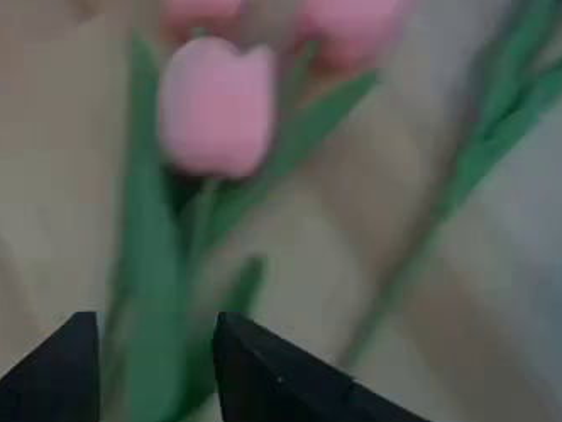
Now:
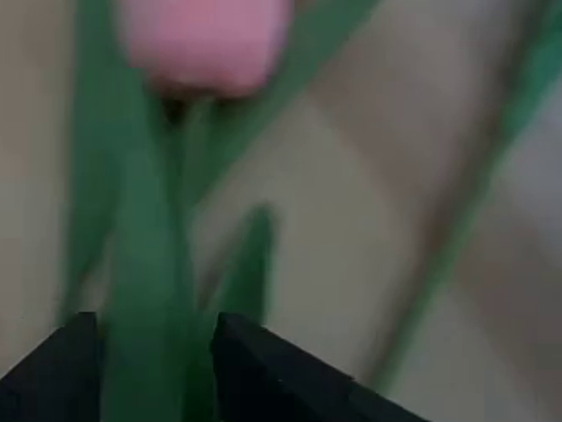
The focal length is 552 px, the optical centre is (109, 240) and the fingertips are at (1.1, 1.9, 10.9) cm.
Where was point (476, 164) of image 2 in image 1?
[419, 233]
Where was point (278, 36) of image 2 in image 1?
[270, 138]
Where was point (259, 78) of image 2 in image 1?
[255, 166]
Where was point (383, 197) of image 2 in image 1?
[347, 253]
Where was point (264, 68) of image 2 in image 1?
[259, 160]
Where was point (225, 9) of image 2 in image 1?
[232, 120]
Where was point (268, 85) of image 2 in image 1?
[257, 172]
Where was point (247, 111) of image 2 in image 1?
[246, 188]
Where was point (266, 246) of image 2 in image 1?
[254, 284]
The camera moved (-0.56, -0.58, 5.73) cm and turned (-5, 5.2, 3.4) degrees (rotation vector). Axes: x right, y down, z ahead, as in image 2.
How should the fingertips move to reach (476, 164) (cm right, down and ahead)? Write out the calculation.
Match in image 1: (419, 233)
Lens distortion: small
With the camera's turn undone = (419, 233) rotated by (5, -5.2, -3.4) degrees = (355, 170)
Disparity in x = 355 - 476 = -121 px
Pixels from centre = 355 - 109 = 246 px
Depth = (focal length × move right - pixels from centre × move ahead) / disparity = (552 × (-0.56) - 246 × 5.73) / (-121) = (-309.12 - 1409.58) / (-121) = -1718.7 / (-121) = 14.2 cm
Right of the camera ≈ 9.6 cm
Down from the camera ≈ -2.0 cm
From the fingertips = (right, down, depth) - fingertips = (9.6, -2.0, 14.2) - (1.1, 1.9, 10.9) = (8.5, -3.9, 3.3) cm
Between the fingers? no
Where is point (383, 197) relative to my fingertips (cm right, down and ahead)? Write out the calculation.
Match in image 1: (347, 253)
Lens distortion: small
With the camera's turn undone = (347, 253) rotated by (5, -5.2, -3.4) degrees = (289, 193)
Disparity in x = 289 - 383 = -94 px
Pixels from centre = 289 - 109 = 180 px
Depth = (focal length × move right - pixels from centre × move ahead) / disparity = (552 × (-0.56) - 180 × 5.73) / (-94) = (-309.12 - 1031.4) / (-94) = -1340.52 / (-94) = 14.3 cm
Right of the camera = (x - centre x) × depth / focal length = (383 - 109) × 14.3 / 552 = 7.1 cm
Down from the camera = (y - centre y) × depth / focal length = (197 - 240) × 14.3 / 552 = -1.1 cm
From the fingertips = (right, down, depth) - fingertips = (7.1, -1.1, 14.3) - (1.1, 1.9, 10.9) = (6.0, -3.0, 3.4) cm
Between the fingers? no
